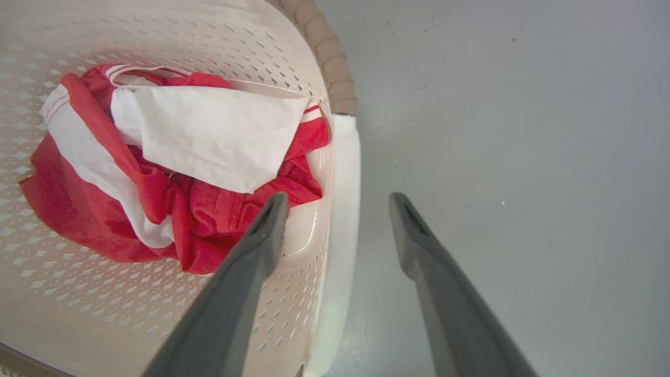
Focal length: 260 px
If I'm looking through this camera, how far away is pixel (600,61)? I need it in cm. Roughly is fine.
The depth is 23 cm.
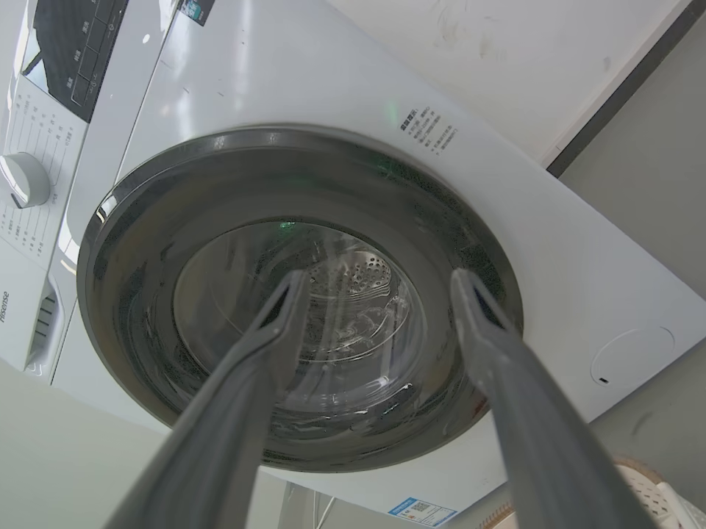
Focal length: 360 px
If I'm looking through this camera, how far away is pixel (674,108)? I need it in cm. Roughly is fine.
The depth is 70 cm.
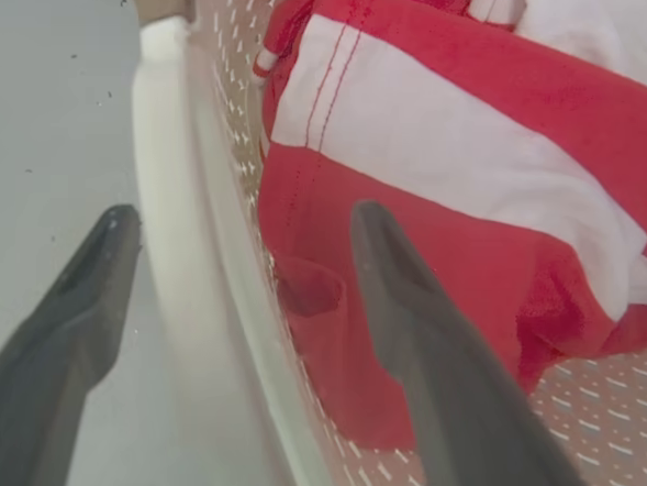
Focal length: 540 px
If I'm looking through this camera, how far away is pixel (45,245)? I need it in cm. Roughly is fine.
The depth is 26 cm.
